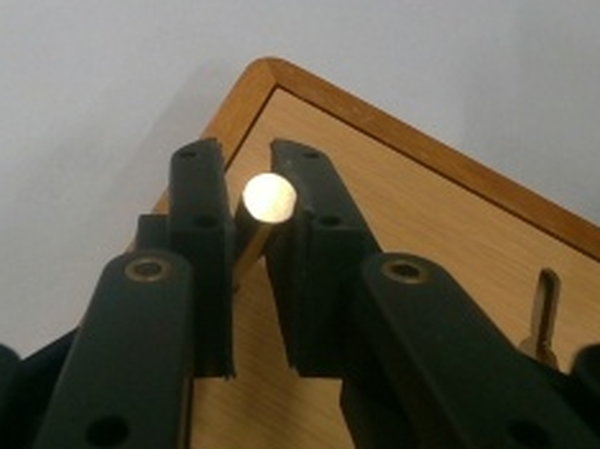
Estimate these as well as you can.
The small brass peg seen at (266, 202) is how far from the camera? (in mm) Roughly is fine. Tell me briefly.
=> 89mm or so.
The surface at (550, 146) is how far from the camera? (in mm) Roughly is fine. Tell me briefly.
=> 207mm or so.
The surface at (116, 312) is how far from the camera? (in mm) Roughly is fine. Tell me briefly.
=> 65mm or so.
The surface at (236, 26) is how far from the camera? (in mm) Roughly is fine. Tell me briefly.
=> 165mm or so.
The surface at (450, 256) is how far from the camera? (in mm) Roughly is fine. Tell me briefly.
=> 128mm or so.
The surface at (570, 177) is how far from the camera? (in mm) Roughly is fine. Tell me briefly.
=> 206mm or so.
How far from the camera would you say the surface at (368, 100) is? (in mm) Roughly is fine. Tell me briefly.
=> It's 178mm away.
